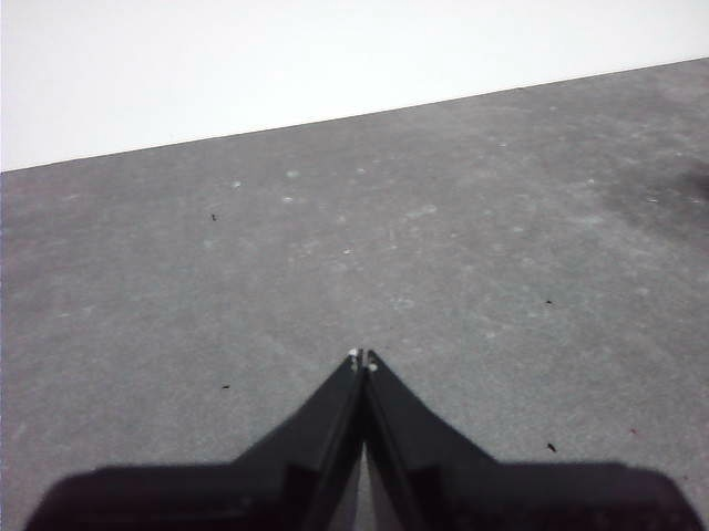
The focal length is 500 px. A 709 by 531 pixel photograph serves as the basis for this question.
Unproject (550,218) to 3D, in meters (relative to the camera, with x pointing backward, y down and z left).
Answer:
(-0.456, -0.043, -0.169)

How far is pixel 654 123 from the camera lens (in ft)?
2.124

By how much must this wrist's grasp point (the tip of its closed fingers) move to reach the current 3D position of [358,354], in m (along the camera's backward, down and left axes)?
(-0.002, -0.003, 0.001)

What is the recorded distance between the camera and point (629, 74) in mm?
862

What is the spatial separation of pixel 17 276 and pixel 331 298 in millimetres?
284

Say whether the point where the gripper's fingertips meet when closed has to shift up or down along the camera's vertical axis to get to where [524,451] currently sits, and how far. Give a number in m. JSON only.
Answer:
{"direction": "down", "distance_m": 0.066}

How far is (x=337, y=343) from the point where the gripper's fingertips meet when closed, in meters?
0.200

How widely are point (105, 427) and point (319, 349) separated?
0.425 feet

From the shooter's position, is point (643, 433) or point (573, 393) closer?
point (643, 433)

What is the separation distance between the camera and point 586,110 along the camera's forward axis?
2.342 ft

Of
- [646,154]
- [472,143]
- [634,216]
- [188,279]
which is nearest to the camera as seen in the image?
[188,279]

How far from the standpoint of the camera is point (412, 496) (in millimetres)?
71

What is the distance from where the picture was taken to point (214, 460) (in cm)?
26.0

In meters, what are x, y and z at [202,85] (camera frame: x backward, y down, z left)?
(-0.704, -0.252, 0.224)

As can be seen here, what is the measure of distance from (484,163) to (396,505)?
53.9cm

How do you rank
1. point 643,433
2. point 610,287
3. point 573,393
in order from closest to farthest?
point 643,433, point 573,393, point 610,287

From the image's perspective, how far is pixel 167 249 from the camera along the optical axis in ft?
1.501

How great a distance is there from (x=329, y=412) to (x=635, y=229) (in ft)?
1.347

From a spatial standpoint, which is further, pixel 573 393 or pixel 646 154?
pixel 646 154

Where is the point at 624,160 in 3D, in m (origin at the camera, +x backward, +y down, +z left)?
(-0.553, -0.115, -0.286)

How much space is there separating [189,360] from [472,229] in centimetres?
26.0

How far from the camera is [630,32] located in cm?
84.8

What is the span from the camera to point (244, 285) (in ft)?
1.305

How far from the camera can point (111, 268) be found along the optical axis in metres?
0.437

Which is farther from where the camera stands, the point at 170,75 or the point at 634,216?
the point at 170,75

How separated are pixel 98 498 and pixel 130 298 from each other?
14.78 inches

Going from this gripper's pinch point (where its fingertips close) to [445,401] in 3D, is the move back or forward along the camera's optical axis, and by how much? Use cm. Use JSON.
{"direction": "forward", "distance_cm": 15.0}
